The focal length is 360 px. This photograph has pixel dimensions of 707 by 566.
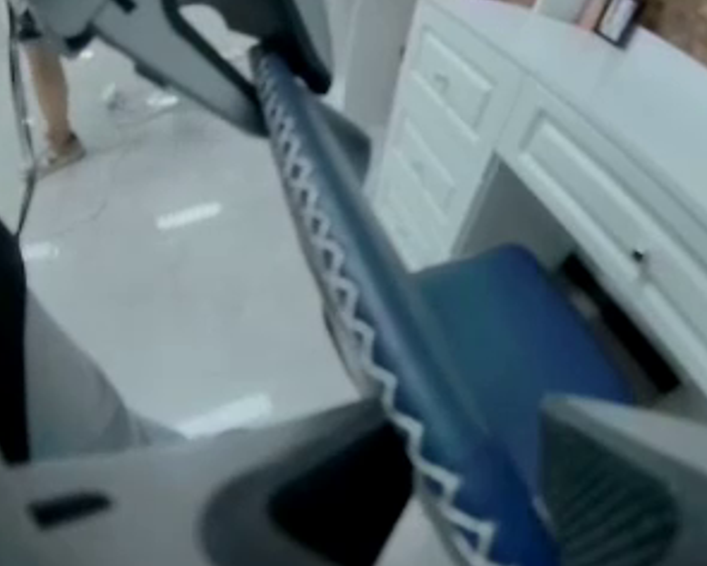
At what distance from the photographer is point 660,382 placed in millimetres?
897

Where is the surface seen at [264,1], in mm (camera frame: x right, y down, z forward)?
(-57, -142, 160)

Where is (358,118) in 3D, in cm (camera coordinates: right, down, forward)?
(-0.7, -72.2, 151.4)

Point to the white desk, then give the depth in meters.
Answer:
(655, 188), 0.296 meters

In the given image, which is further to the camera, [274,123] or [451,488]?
[274,123]

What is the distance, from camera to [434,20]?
0.595 metres

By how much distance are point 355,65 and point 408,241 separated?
2.690ft

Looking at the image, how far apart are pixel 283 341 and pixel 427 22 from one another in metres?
0.825

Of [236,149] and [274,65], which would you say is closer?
[274,65]

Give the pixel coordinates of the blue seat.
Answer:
(509, 317)

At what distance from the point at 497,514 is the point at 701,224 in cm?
38.8

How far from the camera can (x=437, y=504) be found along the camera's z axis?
0.288ft

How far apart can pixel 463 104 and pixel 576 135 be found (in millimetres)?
267

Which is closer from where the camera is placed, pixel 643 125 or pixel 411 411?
pixel 411 411

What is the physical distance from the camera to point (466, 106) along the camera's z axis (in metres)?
0.587

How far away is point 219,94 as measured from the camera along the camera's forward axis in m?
0.153

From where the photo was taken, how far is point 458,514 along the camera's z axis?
0.271 feet

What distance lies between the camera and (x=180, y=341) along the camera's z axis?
0.941m

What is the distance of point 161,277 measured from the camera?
3.398 ft
